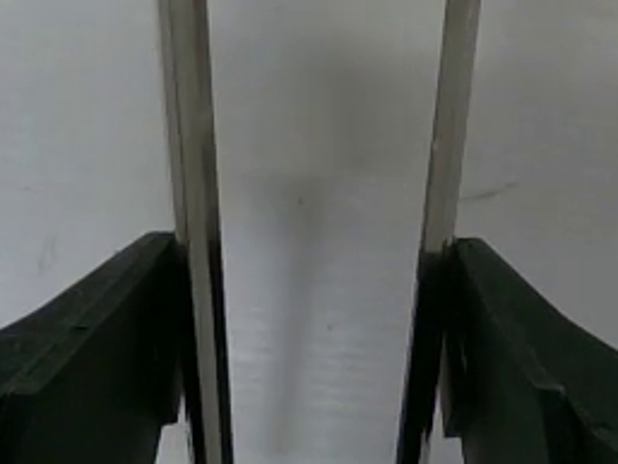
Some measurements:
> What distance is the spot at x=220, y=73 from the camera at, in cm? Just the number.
17.4
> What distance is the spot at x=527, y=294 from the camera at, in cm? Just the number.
11.8
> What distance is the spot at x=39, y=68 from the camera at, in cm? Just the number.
17.0
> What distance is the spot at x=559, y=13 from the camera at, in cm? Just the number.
17.8
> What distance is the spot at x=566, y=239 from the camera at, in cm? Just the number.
19.4
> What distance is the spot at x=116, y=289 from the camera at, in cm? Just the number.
12.1
